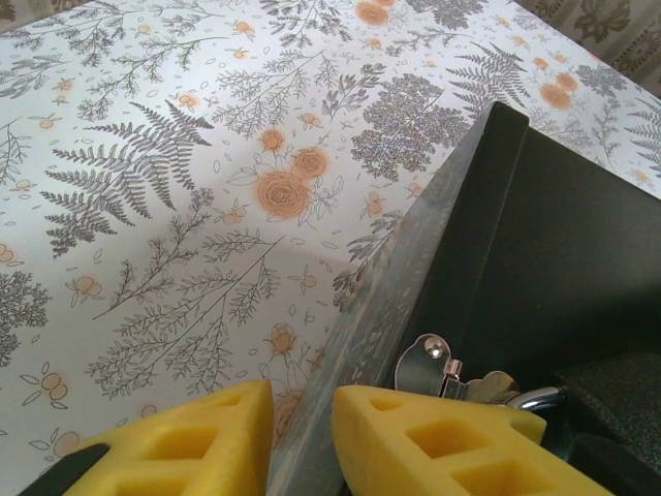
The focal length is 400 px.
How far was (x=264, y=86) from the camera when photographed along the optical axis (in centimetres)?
37.8

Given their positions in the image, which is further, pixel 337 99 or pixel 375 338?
pixel 337 99

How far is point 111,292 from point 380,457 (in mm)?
251

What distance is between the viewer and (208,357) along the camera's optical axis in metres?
0.26

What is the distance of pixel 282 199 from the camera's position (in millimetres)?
325

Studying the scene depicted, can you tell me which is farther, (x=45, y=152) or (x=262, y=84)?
(x=262, y=84)

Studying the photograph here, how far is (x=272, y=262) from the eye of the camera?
0.30 meters

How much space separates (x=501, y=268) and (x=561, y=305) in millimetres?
22

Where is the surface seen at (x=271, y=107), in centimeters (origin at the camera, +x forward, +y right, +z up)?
(36.7, -5.8, 12.8)

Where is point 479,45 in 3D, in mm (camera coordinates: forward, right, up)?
(488, 178, 248)

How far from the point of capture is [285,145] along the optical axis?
0.35 m

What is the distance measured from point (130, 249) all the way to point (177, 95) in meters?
0.15

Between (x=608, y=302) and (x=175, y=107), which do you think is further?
(x=175, y=107)

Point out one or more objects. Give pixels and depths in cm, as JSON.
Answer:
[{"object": "flowery table", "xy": [155, 207], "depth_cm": 29.8}]

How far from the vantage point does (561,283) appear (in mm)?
124

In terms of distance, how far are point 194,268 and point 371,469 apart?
240 millimetres

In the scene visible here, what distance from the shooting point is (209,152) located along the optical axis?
331 millimetres

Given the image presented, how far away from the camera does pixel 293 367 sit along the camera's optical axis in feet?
0.88
